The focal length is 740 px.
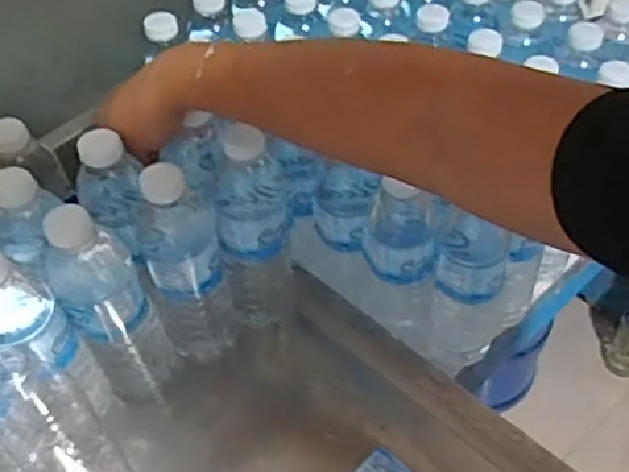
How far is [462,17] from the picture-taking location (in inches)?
31.72

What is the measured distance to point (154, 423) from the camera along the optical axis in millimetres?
664

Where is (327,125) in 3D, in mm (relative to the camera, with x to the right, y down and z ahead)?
(8, -63, 447)

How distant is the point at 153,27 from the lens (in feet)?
2.428

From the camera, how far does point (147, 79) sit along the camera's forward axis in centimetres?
55.9

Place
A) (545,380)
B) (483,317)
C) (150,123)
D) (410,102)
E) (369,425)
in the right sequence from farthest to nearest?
(545,380), (483,317), (369,425), (150,123), (410,102)

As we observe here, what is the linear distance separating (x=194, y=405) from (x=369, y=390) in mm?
172

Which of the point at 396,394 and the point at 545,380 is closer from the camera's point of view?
the point at 396,394

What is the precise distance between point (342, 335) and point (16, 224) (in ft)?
0.954

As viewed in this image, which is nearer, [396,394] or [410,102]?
[410,102]

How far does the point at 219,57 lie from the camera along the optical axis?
50.7 centimetres

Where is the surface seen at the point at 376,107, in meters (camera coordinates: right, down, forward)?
(0.035, -0.069, 0.419)

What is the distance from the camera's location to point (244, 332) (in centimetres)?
67.8

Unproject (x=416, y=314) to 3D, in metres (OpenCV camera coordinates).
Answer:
(0.102, 0.079, 0.737)

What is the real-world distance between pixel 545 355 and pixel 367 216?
3.614 ft

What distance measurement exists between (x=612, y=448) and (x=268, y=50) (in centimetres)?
148.2

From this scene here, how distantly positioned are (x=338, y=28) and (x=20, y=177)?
0.329 meters

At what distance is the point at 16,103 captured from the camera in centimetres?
74.3

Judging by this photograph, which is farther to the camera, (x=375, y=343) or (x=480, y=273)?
(x=375, y=343)

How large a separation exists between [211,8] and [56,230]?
0.349m

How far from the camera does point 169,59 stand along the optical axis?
1.815 feet

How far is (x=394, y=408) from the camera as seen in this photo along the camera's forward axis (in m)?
0.642

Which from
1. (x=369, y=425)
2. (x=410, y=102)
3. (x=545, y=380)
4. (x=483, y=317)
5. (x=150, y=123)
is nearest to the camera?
(x=410, y=102)
